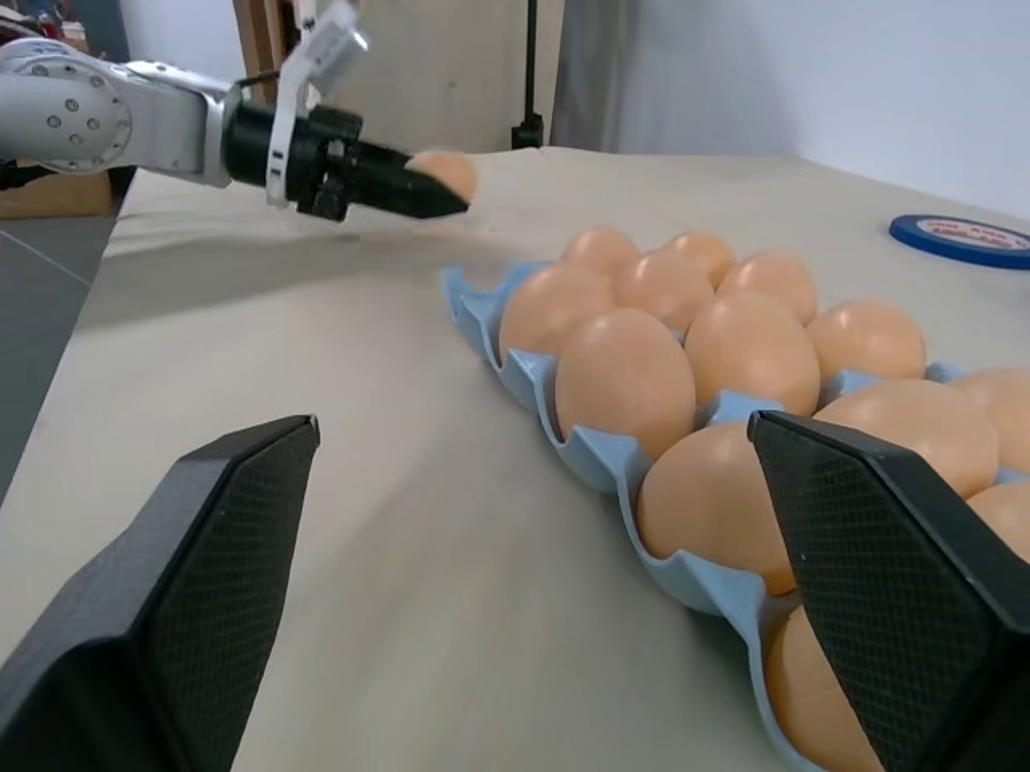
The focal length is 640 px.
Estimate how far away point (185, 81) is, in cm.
34.3
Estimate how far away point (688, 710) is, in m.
0.135
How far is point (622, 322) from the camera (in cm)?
18.9
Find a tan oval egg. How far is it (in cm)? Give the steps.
Pixel: (623, 381)
Edges: (560, 363), (694, 396)
Size in pixels = √((694 - 560)² + (396 - 363)²) = 138 px
True size ≈ 4.0 cm
Depth = focal length · true size / size in pixels = 640 · 4.0 / 138 = 18.6 cm
